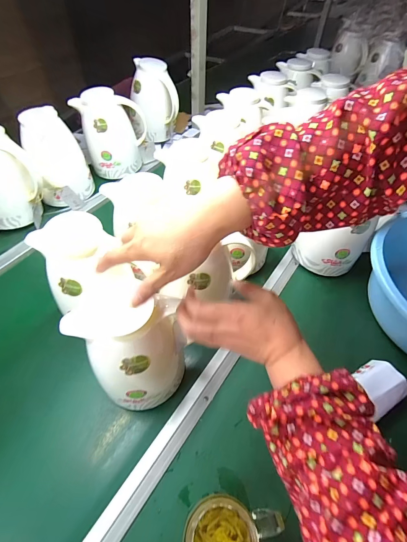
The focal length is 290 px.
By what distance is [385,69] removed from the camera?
130.8 centimetres

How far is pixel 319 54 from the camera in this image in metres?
1.131

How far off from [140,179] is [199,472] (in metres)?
0.512

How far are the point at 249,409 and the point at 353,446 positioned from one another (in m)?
0.102

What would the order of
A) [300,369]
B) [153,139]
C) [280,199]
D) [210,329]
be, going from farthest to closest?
1. [153,139]
2. [210,329]
3. [300,369]
4. [280,199]

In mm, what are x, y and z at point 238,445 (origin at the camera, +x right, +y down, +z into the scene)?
(55, 273, 450)

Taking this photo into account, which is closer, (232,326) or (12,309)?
(232,326)

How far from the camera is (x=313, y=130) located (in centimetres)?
25.7

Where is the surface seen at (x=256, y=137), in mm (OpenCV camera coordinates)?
(49, -126, 270)

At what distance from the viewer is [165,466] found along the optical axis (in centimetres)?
43.5

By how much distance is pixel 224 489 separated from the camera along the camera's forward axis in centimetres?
40.7

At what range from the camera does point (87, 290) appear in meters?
0.446

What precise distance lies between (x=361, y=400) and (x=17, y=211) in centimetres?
79.3

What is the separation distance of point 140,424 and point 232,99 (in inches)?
33.14

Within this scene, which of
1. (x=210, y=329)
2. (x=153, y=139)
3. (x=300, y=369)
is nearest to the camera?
(x=300, y=369)

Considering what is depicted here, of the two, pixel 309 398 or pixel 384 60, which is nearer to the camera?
pixel 309 398

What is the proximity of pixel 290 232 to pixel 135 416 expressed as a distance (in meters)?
0.397

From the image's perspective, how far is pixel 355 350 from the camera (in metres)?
0.552

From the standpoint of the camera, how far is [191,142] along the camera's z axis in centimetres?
63.8

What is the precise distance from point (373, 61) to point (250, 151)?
155.5 centimetres

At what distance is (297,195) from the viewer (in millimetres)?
250

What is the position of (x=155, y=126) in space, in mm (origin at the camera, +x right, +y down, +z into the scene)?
(-163, -494, 985)

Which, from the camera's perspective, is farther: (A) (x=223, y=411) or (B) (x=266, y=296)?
(A) (x=223, y=411)
